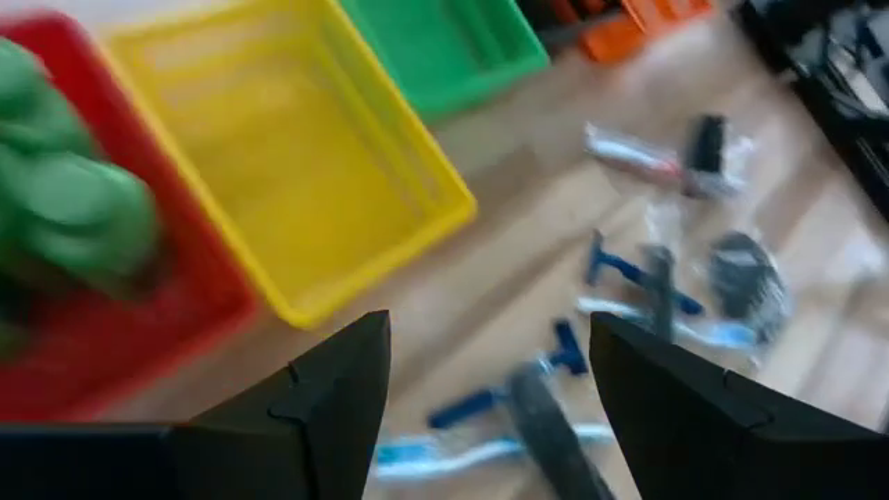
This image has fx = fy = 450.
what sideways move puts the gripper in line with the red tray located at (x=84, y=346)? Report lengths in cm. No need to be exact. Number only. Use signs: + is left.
17
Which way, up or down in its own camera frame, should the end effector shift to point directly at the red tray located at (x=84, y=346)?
down
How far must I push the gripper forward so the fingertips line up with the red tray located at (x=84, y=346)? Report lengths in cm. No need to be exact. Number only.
8
